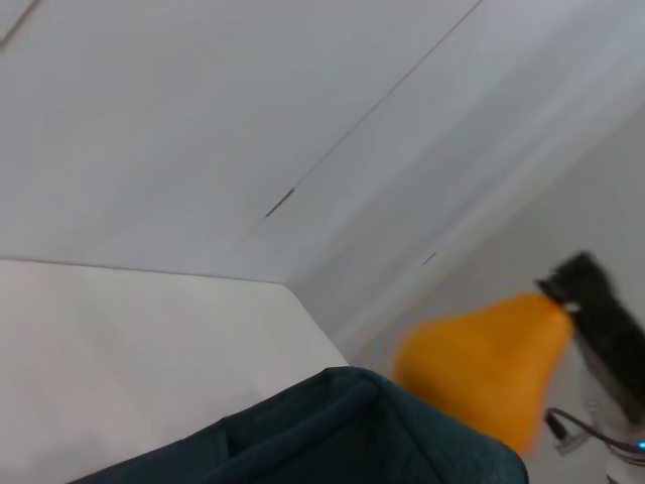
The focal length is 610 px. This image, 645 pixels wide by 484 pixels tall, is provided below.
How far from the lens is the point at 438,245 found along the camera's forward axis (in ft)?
4.367

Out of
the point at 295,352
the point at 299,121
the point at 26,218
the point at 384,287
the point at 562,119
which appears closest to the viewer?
the point at 26,218

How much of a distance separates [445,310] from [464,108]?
984mm

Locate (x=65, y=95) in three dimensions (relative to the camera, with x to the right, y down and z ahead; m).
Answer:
(-0.154, -0.092, 0.379)

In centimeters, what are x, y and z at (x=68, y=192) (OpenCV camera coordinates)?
(-18.1, -3.9, 45.1)

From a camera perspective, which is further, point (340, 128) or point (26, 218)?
point (340, 128)

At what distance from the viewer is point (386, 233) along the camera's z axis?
1.010 m

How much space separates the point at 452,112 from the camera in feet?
2.555

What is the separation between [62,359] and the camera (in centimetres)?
44.1

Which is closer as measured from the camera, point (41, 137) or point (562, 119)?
point (41, 137)

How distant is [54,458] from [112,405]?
7.4 centimetres

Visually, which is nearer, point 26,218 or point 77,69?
point 77,69

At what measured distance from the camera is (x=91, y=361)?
1.513 feet

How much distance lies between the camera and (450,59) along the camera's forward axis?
2.175 ft

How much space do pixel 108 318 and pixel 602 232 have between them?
4.599 feet

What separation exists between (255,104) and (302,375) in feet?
1.168

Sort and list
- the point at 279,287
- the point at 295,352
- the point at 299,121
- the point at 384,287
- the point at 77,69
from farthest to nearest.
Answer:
the point at 384,287, the point at 279,287, the point at 295,352, the point at 299,121, the point at 77,69

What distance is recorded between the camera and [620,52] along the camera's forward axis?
1.031 m

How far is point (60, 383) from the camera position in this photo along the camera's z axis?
421mm

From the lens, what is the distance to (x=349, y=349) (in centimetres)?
163.6

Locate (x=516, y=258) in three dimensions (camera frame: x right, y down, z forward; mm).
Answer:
(533, 36, 1641)

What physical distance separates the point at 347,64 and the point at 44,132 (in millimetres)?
265

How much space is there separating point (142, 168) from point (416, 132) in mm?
388
